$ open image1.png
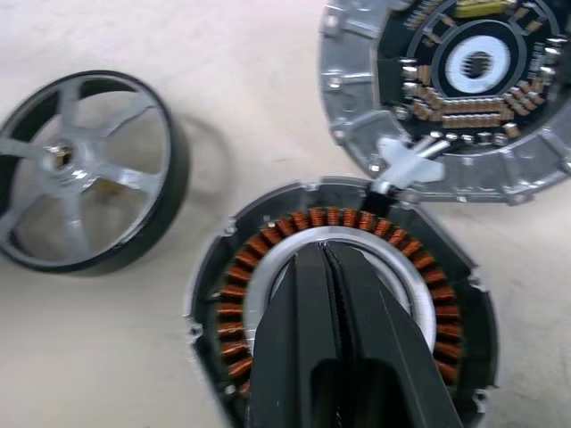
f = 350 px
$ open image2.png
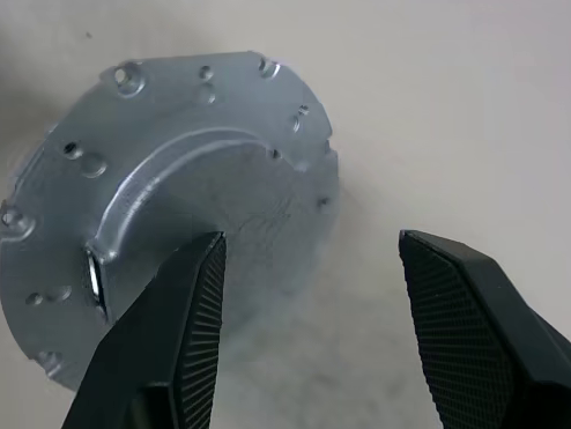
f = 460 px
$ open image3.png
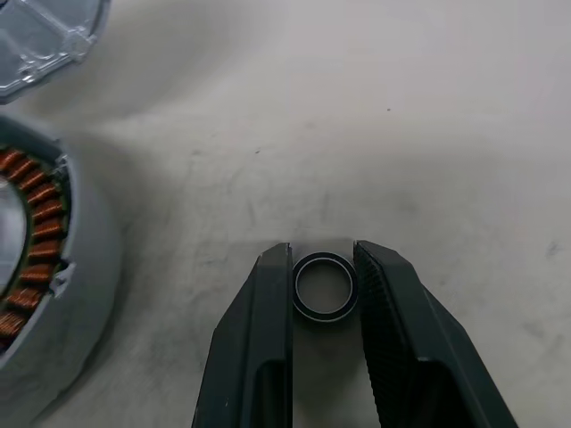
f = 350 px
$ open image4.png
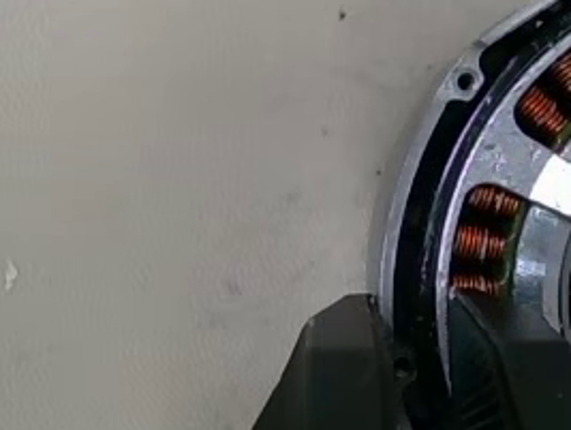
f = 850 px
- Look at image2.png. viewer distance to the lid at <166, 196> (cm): 9.3
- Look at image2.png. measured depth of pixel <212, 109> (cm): 9.8
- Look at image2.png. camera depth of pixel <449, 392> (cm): 7.9
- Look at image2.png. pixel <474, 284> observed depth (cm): 7.2
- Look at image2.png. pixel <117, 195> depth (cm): 8.9
